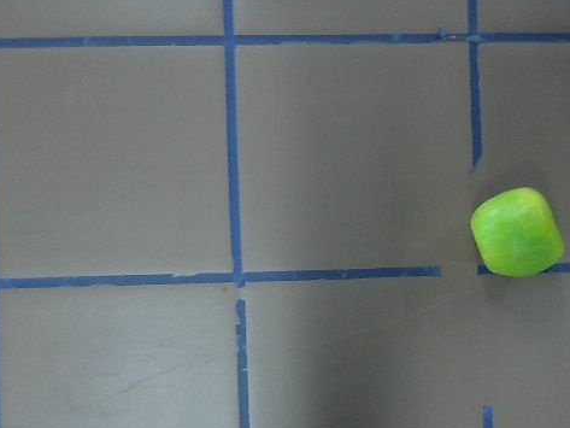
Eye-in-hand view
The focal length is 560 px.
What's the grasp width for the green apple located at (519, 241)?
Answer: 6.9cm.
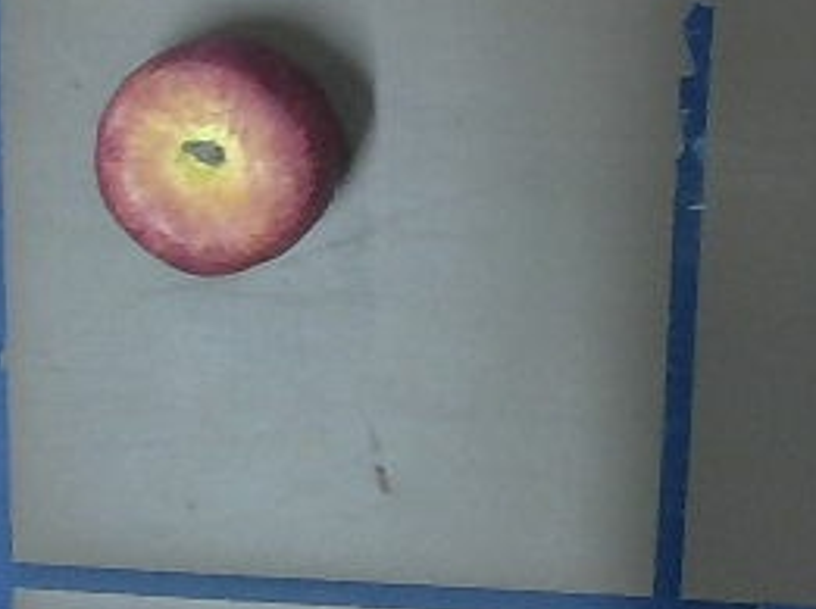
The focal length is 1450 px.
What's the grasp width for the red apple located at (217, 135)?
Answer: 7.4cm.
